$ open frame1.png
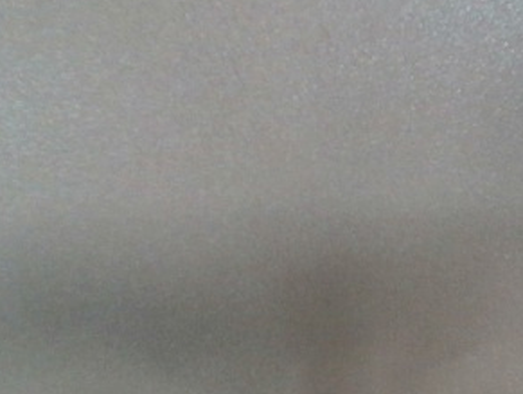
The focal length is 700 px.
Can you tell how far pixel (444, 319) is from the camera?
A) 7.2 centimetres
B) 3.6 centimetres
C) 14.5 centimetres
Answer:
C
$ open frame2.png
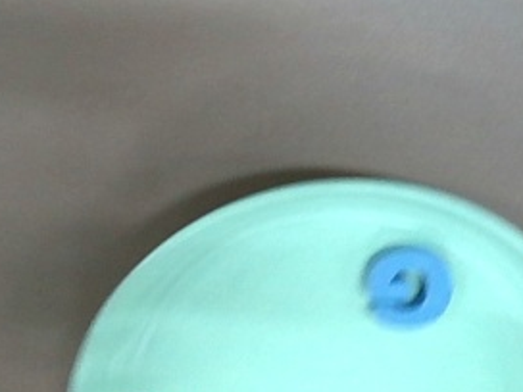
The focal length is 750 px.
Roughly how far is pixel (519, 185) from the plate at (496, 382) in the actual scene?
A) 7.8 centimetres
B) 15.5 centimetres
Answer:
A
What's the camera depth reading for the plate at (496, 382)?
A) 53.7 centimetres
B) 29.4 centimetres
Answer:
B
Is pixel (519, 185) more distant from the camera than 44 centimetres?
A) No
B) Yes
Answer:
A
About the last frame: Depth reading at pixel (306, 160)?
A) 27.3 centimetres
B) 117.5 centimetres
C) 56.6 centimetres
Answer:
A
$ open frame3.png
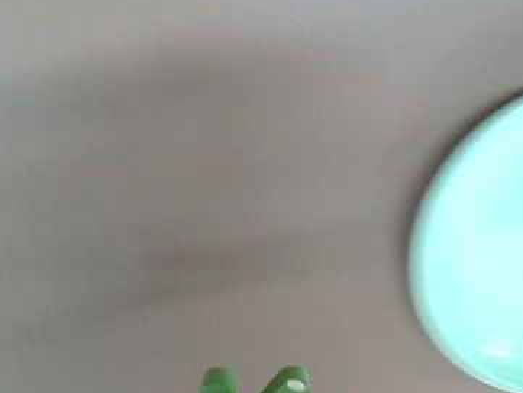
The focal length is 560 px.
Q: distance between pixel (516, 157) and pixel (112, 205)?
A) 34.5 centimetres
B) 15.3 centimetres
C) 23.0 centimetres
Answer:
C
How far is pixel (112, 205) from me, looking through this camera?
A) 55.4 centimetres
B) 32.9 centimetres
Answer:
B
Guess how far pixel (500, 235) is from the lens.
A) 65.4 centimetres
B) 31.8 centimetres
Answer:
B
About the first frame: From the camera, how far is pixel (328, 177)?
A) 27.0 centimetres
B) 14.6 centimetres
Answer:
B
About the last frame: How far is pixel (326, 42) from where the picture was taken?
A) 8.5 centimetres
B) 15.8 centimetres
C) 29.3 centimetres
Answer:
C
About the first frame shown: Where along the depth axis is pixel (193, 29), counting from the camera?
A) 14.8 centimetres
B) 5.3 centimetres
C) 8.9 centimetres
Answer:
A
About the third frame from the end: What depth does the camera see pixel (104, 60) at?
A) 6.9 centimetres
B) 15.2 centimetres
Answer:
B
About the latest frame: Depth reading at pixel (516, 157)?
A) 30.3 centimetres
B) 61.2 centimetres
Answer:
A
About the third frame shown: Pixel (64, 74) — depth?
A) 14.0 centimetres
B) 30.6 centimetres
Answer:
B
